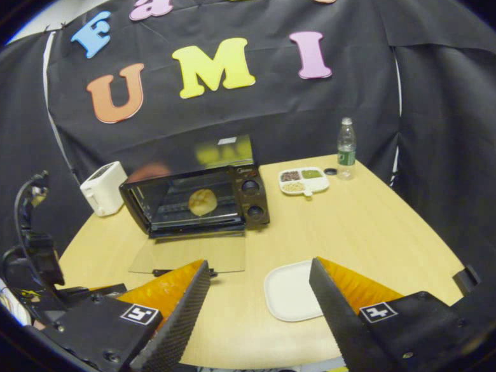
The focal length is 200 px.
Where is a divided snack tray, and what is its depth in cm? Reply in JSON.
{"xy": [301, 180], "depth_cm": 63.5}
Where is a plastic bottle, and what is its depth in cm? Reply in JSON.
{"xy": [346, 139], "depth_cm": 57.2}
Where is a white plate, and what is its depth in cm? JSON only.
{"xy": [293, 304], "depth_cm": 29.5}
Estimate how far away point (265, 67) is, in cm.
79.0
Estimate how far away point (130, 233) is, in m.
0.515
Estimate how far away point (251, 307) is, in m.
0.305
